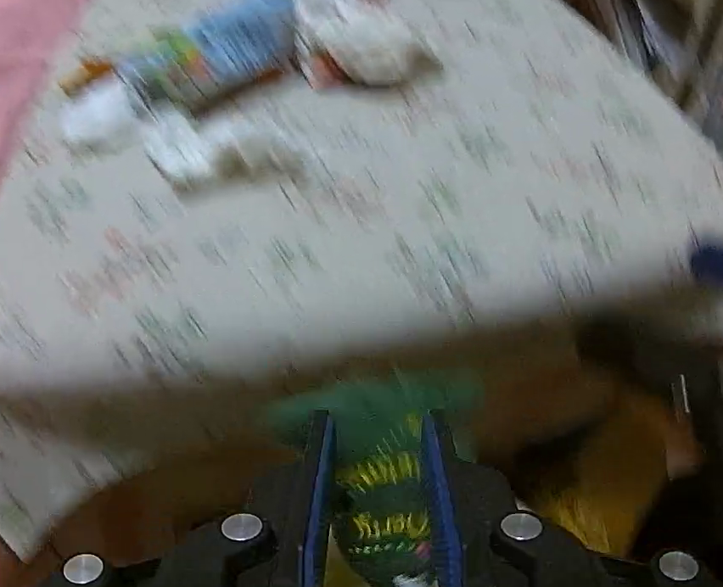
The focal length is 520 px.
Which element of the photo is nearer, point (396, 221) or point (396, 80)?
point (396, 221)

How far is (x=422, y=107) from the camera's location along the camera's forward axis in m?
0.33

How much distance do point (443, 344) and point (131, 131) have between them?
9.32 inches

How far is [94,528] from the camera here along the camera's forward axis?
0.927 ft

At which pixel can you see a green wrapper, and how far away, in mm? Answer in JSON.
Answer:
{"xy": [386, 504], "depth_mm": 125}

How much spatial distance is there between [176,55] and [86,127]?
3.22 inches

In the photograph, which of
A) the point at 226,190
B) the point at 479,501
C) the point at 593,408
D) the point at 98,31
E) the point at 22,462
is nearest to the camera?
the point at 479,501

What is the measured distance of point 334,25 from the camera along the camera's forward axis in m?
0.32

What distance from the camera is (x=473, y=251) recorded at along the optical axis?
0.25m

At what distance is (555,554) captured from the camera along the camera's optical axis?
2.66 inches

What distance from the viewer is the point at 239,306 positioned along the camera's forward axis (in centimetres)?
22.3

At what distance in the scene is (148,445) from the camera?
0.846 ft

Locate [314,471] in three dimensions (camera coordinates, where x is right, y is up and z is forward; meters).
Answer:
(-0.009, -0.033, 0.095)

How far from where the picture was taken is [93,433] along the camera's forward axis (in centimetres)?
23.9

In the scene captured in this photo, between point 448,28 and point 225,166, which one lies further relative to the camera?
point 448,28

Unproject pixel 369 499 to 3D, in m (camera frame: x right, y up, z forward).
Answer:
(0.002, -0.052, 0.126)

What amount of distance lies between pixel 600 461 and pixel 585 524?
8.6 centimetres

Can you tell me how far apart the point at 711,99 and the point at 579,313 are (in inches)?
33.68
